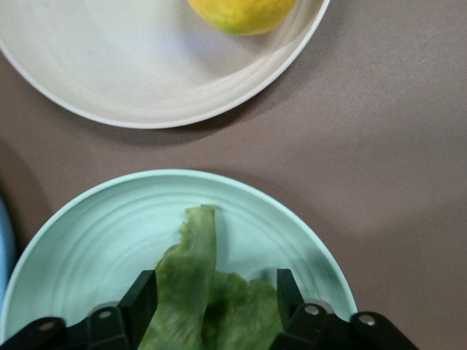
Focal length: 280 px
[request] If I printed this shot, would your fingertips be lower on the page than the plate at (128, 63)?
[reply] Yes.
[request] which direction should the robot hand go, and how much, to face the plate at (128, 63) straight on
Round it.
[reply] Move 5 centimetres to the left and 12 centimetres up to align with the plate at (128, 63).
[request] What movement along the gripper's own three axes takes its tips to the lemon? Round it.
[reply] Go 1 centimetre to the right, 13 centimetres up and 3 centimetres back.
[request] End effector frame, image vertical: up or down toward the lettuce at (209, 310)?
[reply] Shift down, then it points at the lettuce at (209, 310).
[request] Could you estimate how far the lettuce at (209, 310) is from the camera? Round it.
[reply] That's 16 centimetres.
